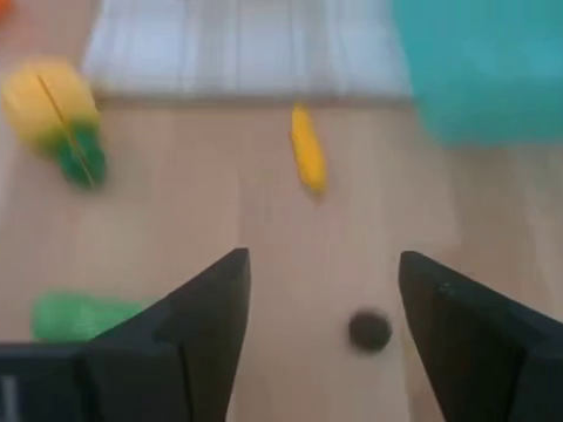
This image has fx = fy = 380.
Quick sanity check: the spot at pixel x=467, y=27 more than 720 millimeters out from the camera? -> No.
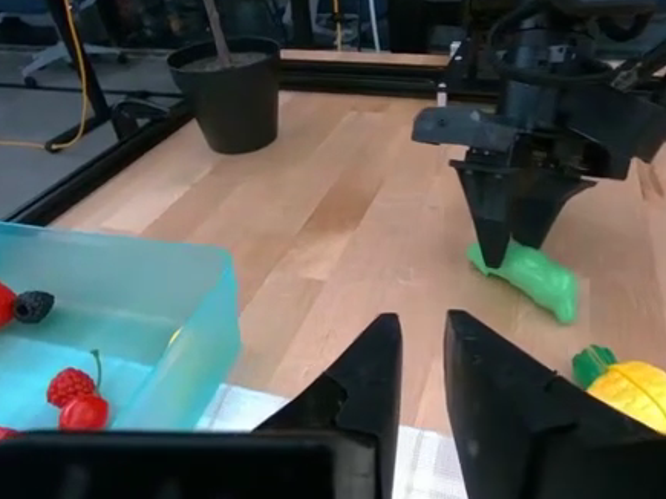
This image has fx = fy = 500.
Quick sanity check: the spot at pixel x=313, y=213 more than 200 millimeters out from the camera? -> Yes.
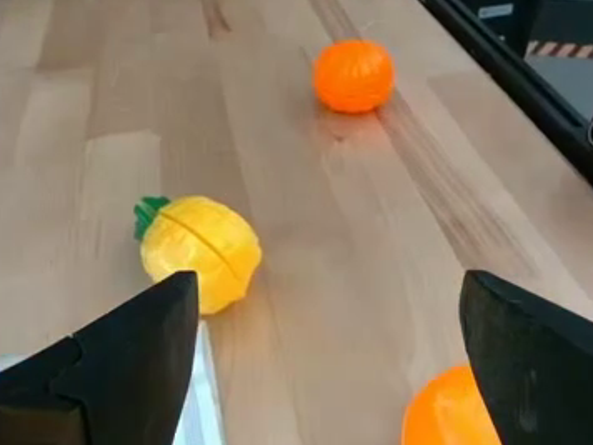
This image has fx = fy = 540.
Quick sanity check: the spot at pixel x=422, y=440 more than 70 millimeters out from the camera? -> Yes.
